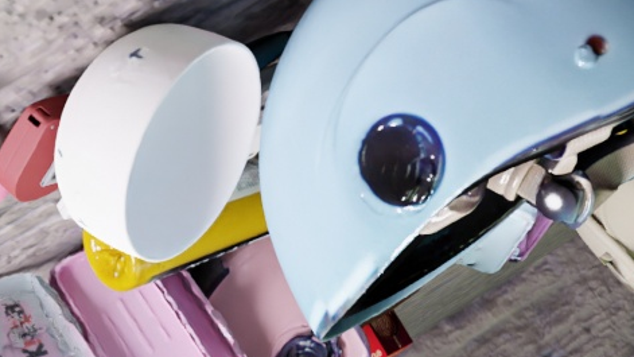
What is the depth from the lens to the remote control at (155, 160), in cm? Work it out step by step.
Edge pixels: (54, 154), (253, 154)
Actual span parallel to the image plane ≈ 11.4 cm
Span in pixels = 253 − 54 = 199 px
Focal length ≈ 1240 px
Depth = focal length × actual span ÷ span in pixels = 1240 × 11.4 ÷ 199 = 71.0 cm
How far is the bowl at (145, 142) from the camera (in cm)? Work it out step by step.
Edge pixels: (157, 24), (157, 262)
Actual span parallel to the image plane ≈ 10.6 cm
Span in pixels = 262 − 24 = 238 px
Depth = focal length × actual span ÷ span in pixels = 1240 × 10.6 ÷ 238 = 55.2 cm
